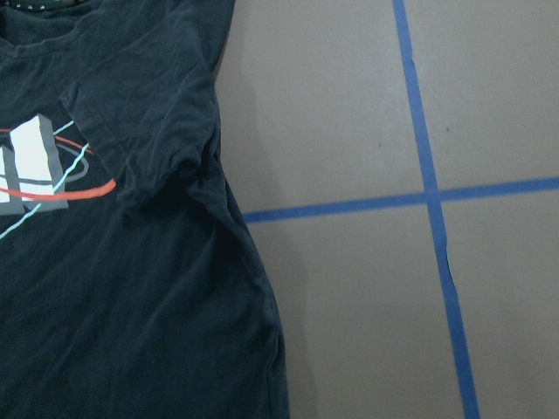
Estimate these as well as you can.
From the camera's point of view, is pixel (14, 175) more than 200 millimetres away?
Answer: Yes
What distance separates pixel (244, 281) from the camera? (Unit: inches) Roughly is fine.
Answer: 12 inches
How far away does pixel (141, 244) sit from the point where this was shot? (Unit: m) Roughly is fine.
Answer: 0.35 metres
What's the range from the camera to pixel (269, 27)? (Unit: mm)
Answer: 407 millimetres
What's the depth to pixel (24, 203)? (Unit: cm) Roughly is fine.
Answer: 39 centimetres
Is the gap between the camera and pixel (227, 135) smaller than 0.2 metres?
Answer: No
